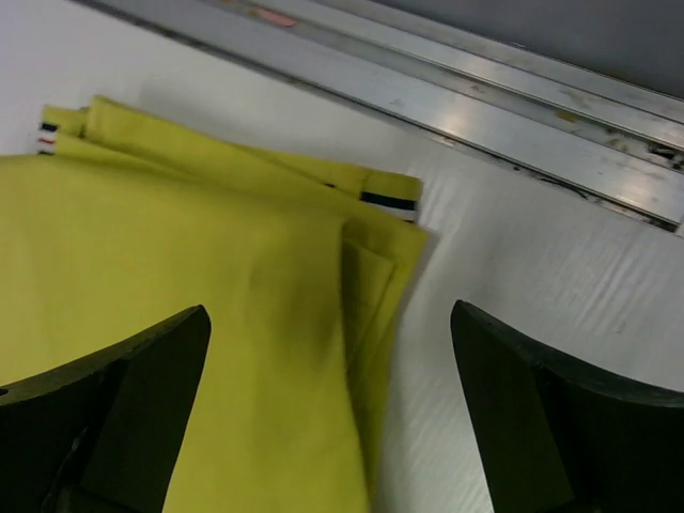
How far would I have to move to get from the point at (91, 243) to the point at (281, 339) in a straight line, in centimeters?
about 11.3 centimeters

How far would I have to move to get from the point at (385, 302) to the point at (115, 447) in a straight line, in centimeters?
about 12.6 centimeters

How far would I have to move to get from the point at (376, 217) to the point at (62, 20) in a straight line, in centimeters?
about 23.5 centimeters

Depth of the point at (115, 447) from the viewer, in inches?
about 3.5 inches

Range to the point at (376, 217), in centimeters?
about 19.4 centimeters

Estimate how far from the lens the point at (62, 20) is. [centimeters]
about 25.6 centimeters

